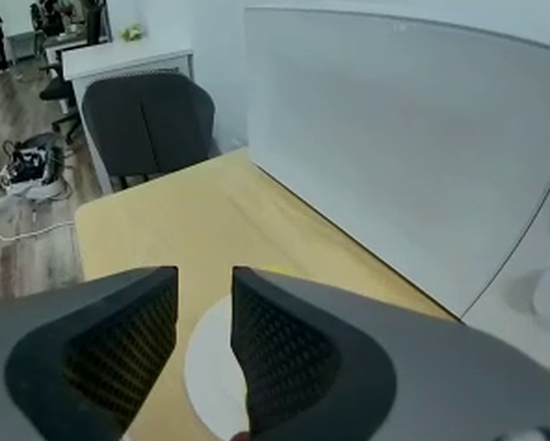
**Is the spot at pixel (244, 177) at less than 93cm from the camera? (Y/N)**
Y

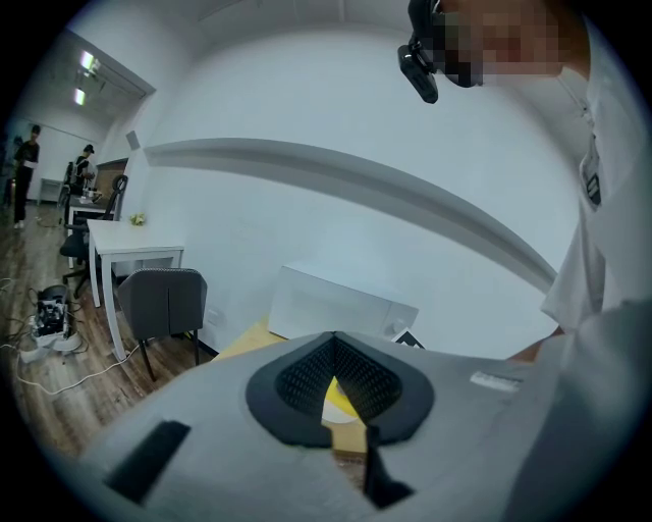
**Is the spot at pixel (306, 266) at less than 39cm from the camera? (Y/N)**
N

